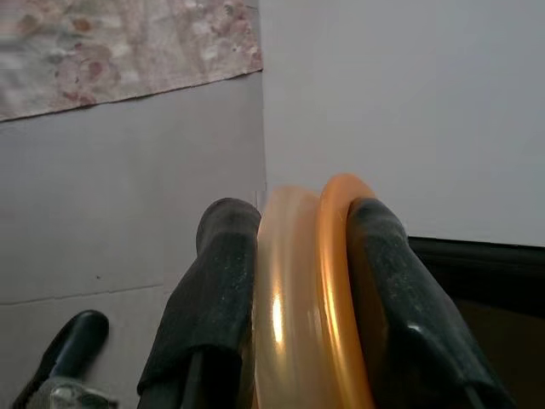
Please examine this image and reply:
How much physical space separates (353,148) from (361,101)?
0.223ft

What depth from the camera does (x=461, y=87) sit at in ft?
1.195

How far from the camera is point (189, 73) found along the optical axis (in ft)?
2.299

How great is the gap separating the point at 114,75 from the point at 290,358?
0.705m

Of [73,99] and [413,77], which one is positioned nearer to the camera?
[413,77]

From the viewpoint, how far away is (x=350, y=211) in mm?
83

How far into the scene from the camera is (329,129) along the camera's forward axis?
1.860 feet

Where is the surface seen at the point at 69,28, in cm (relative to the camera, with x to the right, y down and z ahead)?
(-36.7, -31.1, 60.2)

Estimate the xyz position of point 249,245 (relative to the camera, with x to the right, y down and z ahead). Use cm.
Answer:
(-0.6, 0.8, 7.1)

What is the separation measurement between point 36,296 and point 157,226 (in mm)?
227

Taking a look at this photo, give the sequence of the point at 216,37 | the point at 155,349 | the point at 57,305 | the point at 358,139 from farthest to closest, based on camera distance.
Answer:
the point at 216,37, the point at 57,305, the point at 358,139, the point at 155,349

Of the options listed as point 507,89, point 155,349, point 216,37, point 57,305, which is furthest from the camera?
point 216,37

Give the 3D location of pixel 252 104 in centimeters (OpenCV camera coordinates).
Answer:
(-5.5, -22.2, 76.3)

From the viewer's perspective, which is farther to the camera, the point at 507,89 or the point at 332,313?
the point at 507,89

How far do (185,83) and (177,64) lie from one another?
0.133 ft

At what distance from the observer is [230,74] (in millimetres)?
740

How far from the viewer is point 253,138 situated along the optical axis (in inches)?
30.07

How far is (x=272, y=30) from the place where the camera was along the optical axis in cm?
72.4

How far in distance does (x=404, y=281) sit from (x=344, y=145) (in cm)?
49.2

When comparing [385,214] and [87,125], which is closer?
[385,214]

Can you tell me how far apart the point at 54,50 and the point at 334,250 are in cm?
71.2

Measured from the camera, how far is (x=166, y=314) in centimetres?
6.1

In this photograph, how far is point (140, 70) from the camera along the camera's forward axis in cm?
65.8
